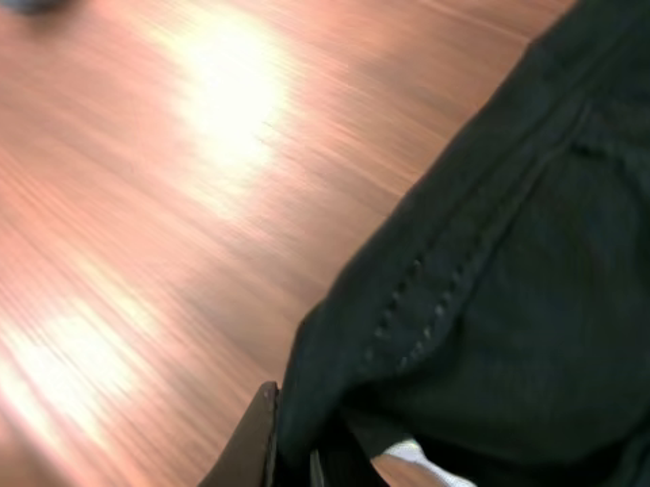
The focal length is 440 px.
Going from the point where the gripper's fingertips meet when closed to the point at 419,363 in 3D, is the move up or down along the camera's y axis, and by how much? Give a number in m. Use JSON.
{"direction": "down", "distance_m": 0.027}

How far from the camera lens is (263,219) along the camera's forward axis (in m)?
0.257

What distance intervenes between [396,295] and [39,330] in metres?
0.226

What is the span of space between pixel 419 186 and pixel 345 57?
0.296 ft

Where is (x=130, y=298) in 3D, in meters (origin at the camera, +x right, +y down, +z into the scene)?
(-0.120, 0.034, 0.264)

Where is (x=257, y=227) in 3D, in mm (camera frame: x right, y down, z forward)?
(-40, -9, 257)

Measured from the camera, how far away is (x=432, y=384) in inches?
8.99

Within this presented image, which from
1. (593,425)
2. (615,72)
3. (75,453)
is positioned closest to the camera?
(593,425)

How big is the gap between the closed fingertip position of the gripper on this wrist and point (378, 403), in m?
0.150

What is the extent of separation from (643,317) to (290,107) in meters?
0.214

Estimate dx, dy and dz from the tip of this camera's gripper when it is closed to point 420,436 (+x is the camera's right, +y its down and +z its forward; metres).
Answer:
(0.054, 0.064, 0.132)

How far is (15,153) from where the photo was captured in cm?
29.3

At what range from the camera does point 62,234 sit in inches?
10.94

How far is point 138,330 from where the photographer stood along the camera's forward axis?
0.855 feet

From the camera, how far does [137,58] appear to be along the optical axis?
28.6 cm

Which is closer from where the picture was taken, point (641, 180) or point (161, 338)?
point (641, 180)

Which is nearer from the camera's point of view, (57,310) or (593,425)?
(593,425)

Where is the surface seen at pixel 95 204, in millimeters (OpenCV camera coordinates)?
(-149, -25, 277)

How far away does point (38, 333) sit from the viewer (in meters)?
0.272

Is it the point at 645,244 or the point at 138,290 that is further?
the point at 138,290

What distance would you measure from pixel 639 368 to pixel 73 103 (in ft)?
1.197

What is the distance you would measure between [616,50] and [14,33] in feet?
1.284

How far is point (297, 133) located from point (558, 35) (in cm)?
15.1

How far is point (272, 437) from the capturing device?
0.068m

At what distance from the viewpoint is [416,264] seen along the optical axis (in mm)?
238

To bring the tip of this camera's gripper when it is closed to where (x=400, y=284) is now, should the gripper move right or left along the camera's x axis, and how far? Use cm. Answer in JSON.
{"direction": "right", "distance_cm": 4.5}

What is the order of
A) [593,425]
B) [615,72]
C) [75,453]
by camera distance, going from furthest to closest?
[75,453]
[615,72]
[593,425]
